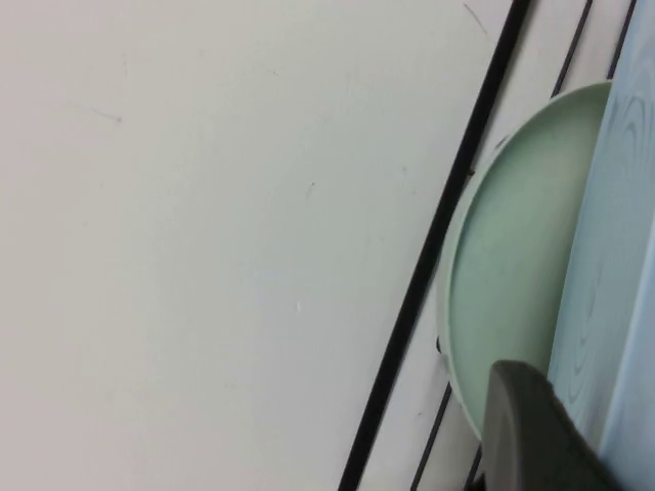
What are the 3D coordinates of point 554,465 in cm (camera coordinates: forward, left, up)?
(7.8, -2.9, -2.7)

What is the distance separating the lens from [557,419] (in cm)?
9.0

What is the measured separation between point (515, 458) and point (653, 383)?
3.1 cm

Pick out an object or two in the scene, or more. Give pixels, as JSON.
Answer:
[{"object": "pale mint-green plate", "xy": [512, 277]}]

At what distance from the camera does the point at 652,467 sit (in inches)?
3.67

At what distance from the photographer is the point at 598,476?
0.076 metres

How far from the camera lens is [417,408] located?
418 mm

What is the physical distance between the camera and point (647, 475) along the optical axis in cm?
9.4

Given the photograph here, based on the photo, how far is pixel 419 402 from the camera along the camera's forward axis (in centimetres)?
41.8

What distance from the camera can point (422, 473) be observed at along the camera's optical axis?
0.429m

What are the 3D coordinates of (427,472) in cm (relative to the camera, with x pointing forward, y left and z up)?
(43.1, -7.1, -15.1)

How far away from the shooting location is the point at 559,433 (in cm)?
8.6
